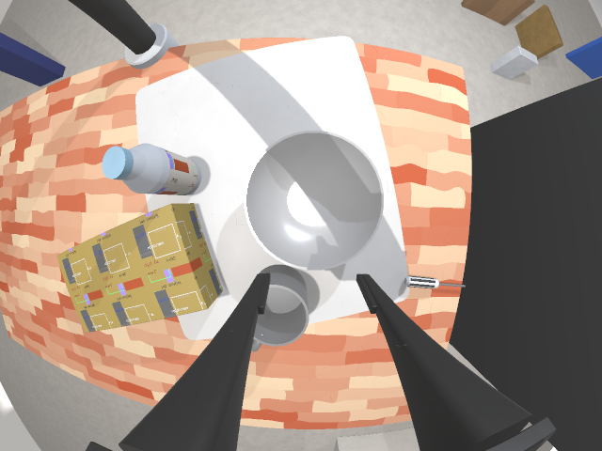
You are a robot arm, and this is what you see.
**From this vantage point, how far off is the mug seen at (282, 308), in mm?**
361

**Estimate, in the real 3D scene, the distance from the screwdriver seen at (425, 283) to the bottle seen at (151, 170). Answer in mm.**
383

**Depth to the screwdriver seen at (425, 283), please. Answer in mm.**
349

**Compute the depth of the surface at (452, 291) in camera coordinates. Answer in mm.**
368

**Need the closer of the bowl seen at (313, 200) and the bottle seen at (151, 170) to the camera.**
bottle

